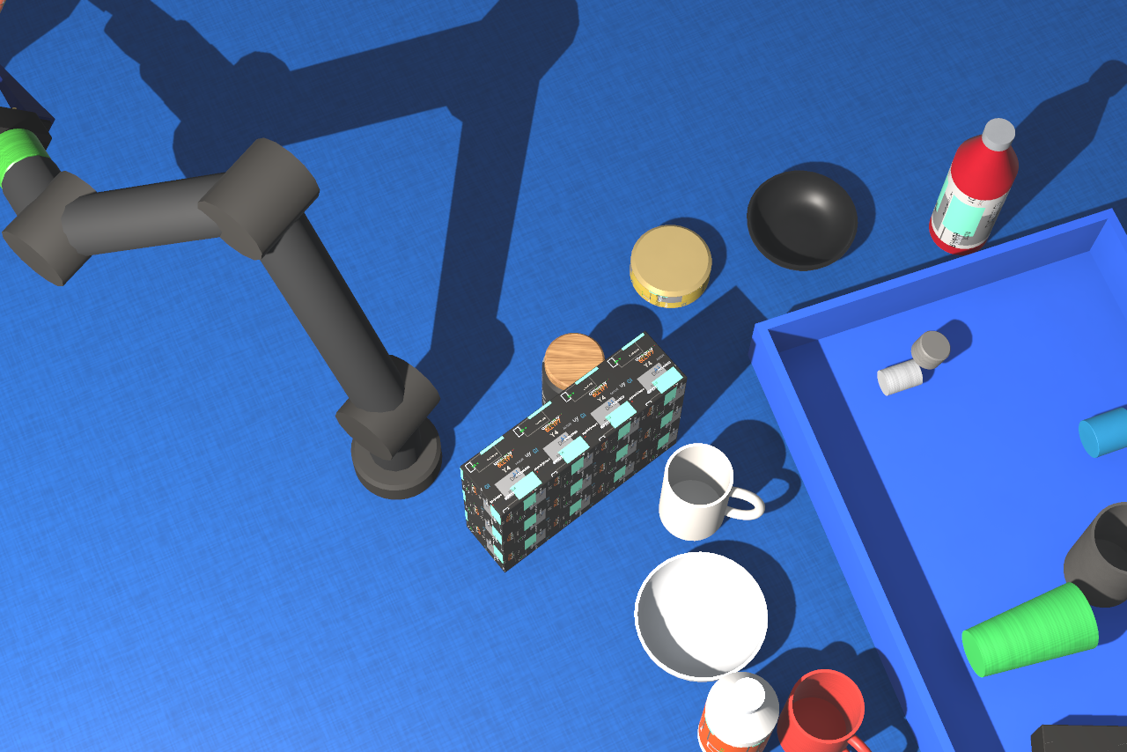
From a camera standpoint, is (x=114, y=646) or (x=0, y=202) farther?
(x=0, y=202)

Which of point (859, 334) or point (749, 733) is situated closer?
point (749, 733)

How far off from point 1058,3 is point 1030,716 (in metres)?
0.832

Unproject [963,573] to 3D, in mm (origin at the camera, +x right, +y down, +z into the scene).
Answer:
(397, 196, 1875)

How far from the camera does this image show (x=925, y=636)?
1.849 m

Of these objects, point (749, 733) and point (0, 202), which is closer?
point (749, 733)

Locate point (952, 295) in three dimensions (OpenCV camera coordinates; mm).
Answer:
(411, -85, 1999)

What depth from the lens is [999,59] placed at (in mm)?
2124

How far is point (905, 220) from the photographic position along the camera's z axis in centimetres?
204.0

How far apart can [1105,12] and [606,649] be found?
94.2 cm

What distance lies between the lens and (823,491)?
6.076ft

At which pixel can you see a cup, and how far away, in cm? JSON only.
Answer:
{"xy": [1033, 632], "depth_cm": 178.8}

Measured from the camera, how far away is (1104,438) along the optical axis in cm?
189.5

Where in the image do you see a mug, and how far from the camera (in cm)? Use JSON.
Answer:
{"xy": [701, 485], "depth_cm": 190.9}

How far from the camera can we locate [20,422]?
1934 mm

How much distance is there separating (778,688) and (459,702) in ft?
1.015

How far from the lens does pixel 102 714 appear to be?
1.813 m

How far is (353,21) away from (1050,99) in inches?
30.94

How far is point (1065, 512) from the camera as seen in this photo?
1.903 meters
